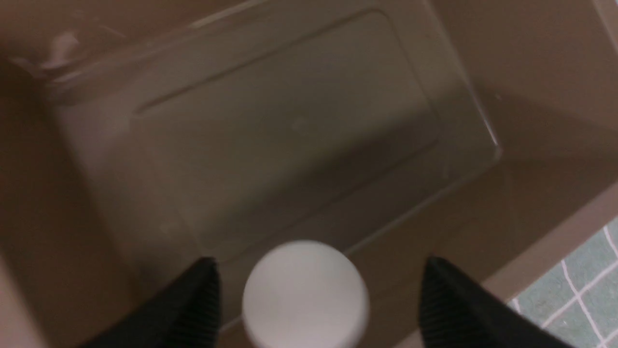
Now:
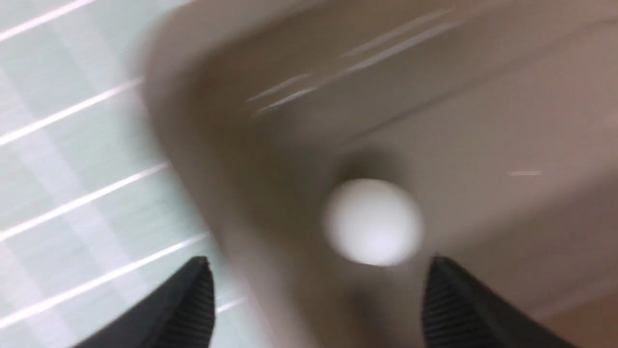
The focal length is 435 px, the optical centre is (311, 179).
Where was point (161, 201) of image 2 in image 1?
out of view
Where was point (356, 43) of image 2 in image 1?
[84, 47]
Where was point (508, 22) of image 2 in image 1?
[218, 28]
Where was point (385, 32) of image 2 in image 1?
[110, 38]
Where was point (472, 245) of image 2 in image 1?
[226, 214]
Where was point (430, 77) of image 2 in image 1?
[160, 73]
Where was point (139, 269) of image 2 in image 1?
out of view
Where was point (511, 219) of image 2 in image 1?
[257, 186]
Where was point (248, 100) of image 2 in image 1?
out of view
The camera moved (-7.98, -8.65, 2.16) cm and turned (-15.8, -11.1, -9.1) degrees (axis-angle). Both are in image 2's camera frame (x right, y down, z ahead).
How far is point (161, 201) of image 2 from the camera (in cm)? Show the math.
Same point in image 1: out of view, so can't triangulate
Estimated depth ≈ 21.5 cm
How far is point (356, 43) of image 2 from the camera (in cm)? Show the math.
Same point in image 1: (84, 47)
Lens distortion: small
Without the rotation = (84, 47) rotated by (15.8, 11.1, 9.1) degrees = (193, -114)
Disparity in x = 193 − 356 = -163 px
Pixels from centre = 193 − 311 = -118 px
Depth = (focal length × move right − pixels from centre × move ahead) / disparity = (435 × (-7.98) − (-118) × 2.16) / (-163) = (-3471.3 − (-254.88)) / (-163) = -3216.42 / (-163) = 19.7 cm
